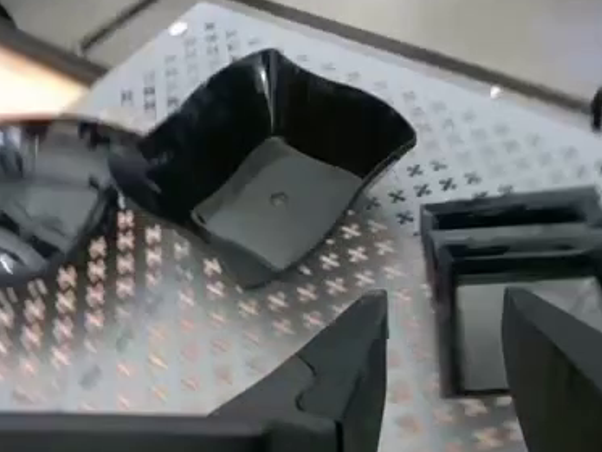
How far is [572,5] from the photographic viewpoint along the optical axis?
180.4cm

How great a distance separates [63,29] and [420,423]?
8.171 feet

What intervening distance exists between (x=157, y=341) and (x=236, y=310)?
3.0 cm

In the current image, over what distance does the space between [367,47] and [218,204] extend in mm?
1795

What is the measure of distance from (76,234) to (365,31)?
1906mm

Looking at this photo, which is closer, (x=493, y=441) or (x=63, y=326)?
(x=493, y=441)

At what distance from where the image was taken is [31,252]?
20.5 centimetres

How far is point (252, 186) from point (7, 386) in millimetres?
113

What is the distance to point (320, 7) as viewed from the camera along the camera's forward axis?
6.815ft

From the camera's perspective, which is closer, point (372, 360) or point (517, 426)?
point (372, 360)

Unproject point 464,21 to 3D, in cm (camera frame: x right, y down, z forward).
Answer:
(60.5, -76.3, 186.8)

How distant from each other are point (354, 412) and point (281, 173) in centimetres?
17.3

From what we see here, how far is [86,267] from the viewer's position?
22.7 cm

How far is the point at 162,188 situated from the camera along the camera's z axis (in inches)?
8.48

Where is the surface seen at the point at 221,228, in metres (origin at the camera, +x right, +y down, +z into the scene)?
(-0.031, 0.001, 0.222)

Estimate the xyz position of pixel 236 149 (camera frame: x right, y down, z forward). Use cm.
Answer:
(-2.7, -3.3, 23.5)

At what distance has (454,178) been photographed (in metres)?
0.22

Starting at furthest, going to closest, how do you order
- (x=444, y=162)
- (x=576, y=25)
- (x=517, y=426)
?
1. (x=576, y=25)
2. (x=444, y=162)
3. (x=517, y=426)

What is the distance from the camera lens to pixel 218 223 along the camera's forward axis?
0.735 ft

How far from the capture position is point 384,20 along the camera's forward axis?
6.417ft

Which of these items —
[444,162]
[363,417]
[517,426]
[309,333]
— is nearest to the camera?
[363,417]

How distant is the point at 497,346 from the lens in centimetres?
15.1

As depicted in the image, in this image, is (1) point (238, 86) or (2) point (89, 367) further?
(1) point (238, 86)
